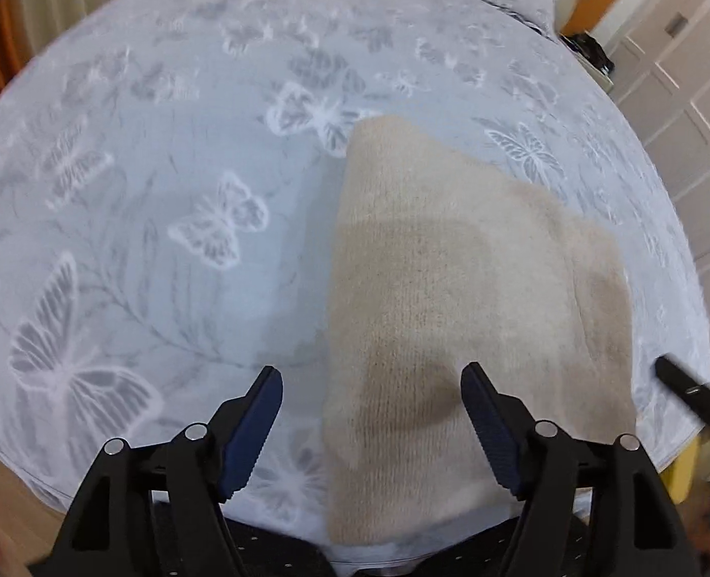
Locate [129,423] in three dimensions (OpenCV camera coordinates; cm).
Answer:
(-14.2, 8.4, 14.4)

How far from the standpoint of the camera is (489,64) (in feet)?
1.469

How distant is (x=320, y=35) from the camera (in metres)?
0.344

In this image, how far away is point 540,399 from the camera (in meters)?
0.147

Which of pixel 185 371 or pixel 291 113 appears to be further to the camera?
pixel 291 113

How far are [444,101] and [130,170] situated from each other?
359mm

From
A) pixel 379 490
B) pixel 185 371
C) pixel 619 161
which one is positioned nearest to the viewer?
pixel 379 490

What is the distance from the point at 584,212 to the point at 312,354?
392 millimetres

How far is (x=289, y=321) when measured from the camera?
0.197 m

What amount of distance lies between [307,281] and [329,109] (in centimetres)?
18.9

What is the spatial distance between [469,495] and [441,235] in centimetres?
13.8

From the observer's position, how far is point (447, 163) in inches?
7.83

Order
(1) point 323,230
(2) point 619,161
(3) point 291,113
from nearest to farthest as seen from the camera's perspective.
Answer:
(1) point 323,230, (3) point 291,113, (2) point 619,161

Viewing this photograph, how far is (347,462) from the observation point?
0.119 metres

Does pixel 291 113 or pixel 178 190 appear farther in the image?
pixel 291 113

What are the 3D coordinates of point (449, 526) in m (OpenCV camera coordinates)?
(0.065, 0.169, 0.167)

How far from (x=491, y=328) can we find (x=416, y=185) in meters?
0.094

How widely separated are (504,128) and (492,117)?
0.075 ft

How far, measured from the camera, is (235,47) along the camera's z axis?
295 mm

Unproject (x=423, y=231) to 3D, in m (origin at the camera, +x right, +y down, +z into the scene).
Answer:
(0.037, -0.030, 0.164)

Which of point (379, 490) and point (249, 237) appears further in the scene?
point (249, 237)

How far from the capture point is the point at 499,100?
0.385 m

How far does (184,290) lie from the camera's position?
186 millimetres
